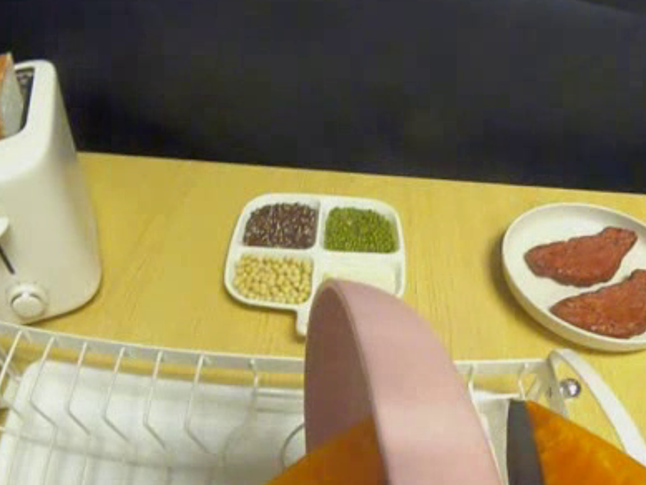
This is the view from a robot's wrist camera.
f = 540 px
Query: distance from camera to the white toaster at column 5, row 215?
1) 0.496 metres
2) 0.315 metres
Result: 2
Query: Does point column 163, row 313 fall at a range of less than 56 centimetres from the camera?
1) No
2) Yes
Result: 2
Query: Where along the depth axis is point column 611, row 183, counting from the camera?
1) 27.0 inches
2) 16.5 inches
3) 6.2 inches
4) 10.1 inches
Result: 1
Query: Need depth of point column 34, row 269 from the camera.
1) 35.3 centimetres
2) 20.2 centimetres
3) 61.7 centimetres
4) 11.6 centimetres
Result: 1
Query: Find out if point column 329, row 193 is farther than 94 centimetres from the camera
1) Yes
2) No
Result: 2
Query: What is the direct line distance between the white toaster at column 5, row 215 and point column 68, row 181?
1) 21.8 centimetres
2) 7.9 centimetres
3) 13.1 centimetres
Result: 2
